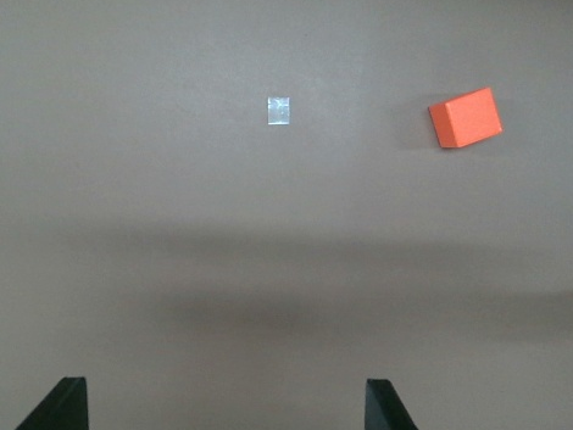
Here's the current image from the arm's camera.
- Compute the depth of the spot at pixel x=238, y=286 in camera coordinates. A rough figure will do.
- 22 inches from the camera.
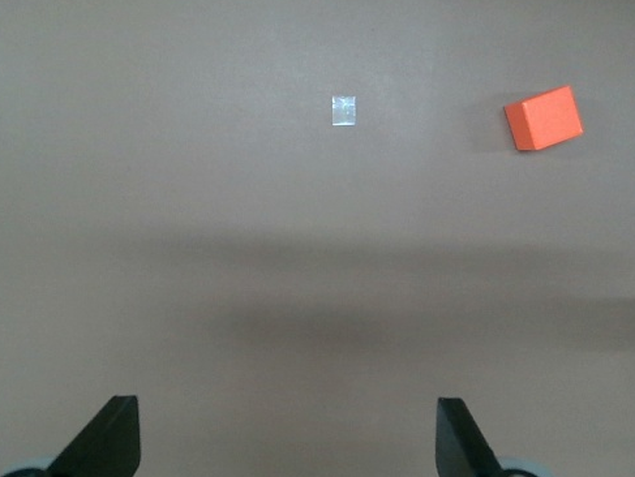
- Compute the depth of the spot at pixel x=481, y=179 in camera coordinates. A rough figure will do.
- 21 inches from the camera.
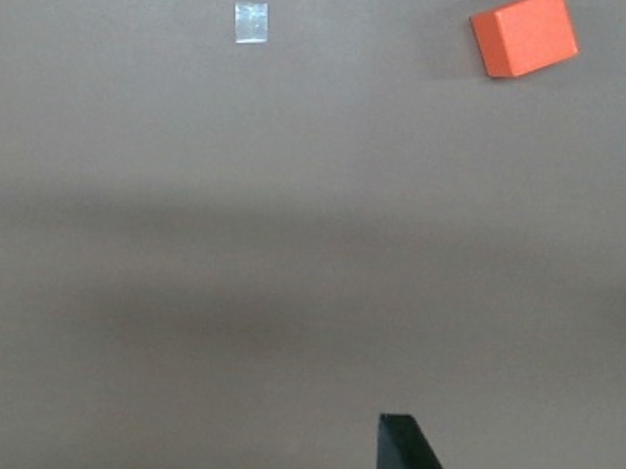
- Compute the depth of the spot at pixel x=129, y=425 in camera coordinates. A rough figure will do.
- 23 inches from the camera.
